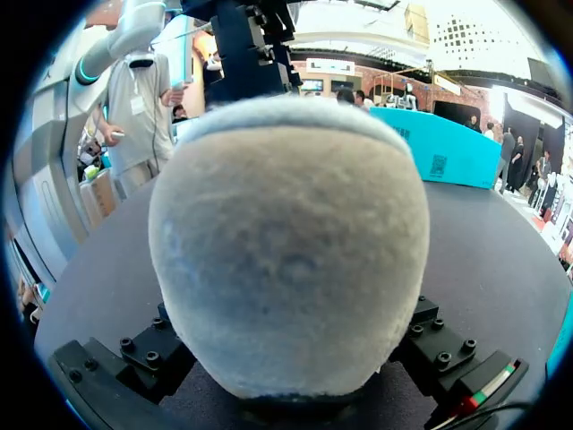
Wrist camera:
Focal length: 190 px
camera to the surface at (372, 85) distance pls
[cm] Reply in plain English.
In camera coordinates, the surface at (372, 85) has a depth of 433.2 centimetres.

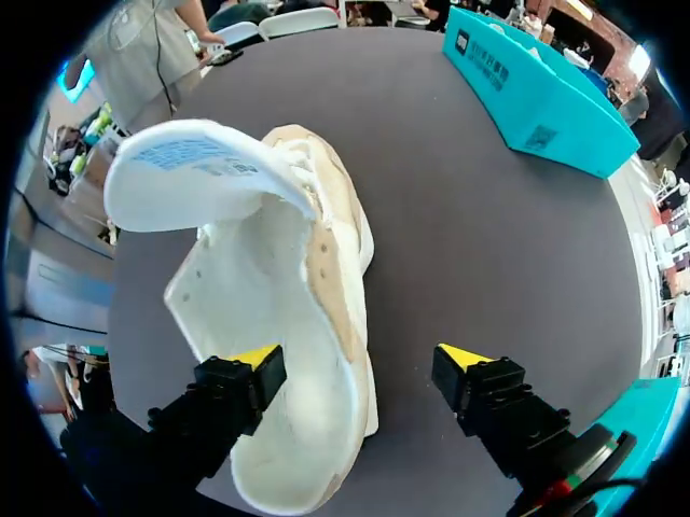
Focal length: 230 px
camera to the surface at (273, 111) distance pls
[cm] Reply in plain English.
In camera coordinates, the surface at (273, 111) has a depth of 26.6 centimetres.

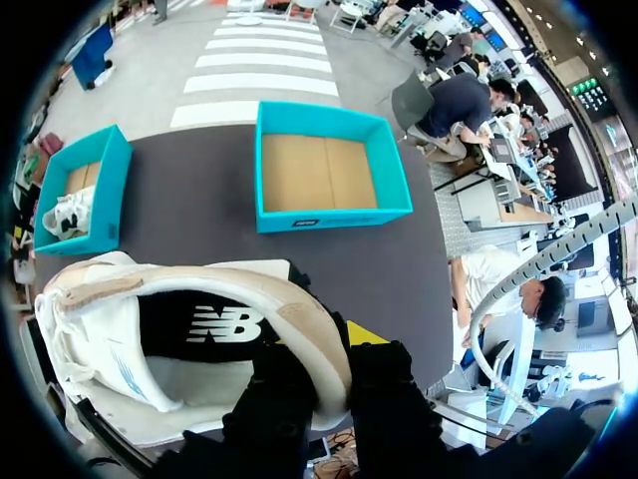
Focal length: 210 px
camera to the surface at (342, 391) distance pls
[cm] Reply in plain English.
In camera coordinates, the surface at (342, 391) has a depth of 6.9 centimetres.

